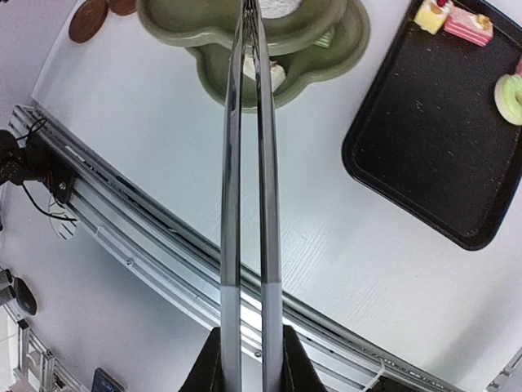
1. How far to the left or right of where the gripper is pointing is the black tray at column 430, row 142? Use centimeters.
22.6 cm right
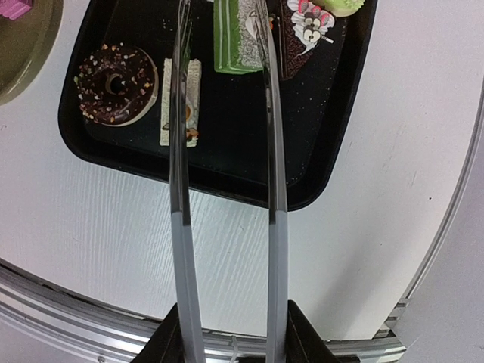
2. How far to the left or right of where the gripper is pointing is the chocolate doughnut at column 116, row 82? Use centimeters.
9.7 cm left
